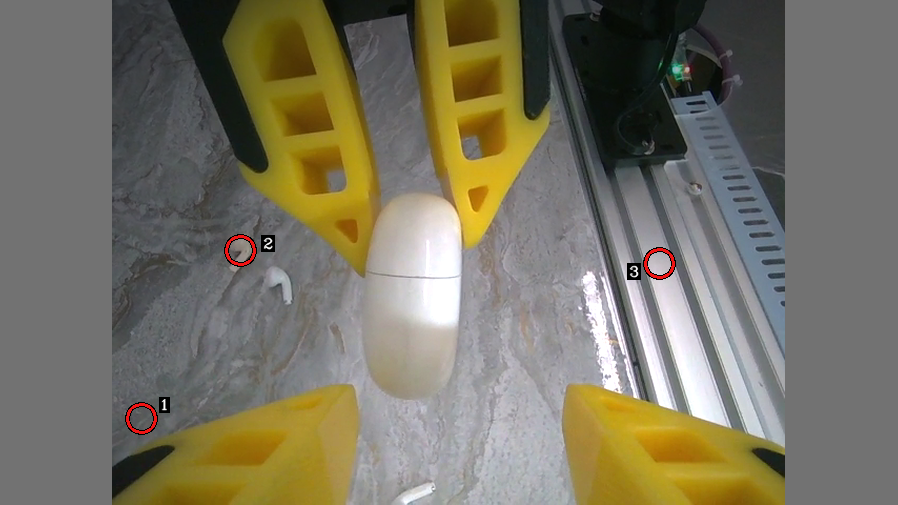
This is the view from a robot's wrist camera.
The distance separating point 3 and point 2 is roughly 32.1cm.
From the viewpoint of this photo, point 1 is 27.3cm away.
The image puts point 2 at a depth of 32.4cm.
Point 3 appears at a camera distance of 30.4cm.
